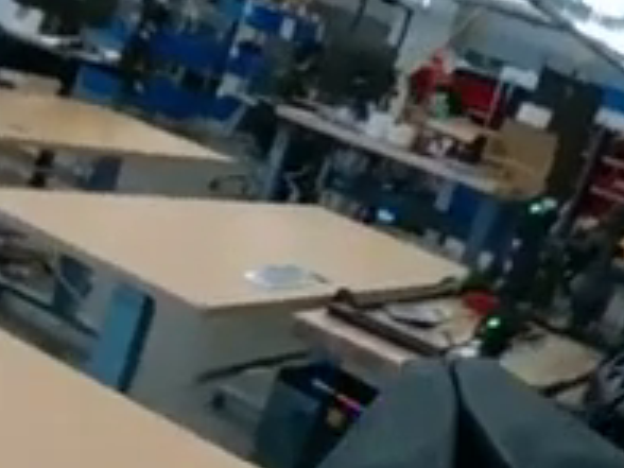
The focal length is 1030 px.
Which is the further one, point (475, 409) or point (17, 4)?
point (17, 4)

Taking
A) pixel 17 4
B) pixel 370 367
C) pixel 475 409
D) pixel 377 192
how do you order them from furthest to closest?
1. pixel 377 192
2. pixel 17 4
3. pixel 370 367
4. pixel 475 409

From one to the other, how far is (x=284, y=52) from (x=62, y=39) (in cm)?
129.3

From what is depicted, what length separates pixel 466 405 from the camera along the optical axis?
91mm

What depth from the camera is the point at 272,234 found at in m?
3.180

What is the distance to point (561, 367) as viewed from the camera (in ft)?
8.227

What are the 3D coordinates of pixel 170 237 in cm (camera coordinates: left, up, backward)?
(36.4, -0.8, -271.1)

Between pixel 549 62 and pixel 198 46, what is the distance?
1865mm

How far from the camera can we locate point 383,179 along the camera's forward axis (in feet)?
16.654

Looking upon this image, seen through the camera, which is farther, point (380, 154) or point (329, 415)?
point (380, 154)

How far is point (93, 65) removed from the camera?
4.772 m

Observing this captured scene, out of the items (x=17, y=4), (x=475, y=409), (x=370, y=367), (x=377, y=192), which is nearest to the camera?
(x=475, y=409)

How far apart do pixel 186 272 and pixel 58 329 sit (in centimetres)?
127.9

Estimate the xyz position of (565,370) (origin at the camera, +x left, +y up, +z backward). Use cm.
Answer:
(-62.0, -33.4, -249.1)

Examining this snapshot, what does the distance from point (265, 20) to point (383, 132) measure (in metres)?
0.947

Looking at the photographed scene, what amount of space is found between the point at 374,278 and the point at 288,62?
2751 mm

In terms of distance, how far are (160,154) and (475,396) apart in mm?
3522

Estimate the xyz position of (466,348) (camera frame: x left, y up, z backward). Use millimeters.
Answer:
(-369, -272, -2438)

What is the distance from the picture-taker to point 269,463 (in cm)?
275.1

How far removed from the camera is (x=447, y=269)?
3.331 metres

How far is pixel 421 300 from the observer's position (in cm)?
287.2

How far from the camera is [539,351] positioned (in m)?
2.540

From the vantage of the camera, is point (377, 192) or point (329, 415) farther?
point (377, 192)
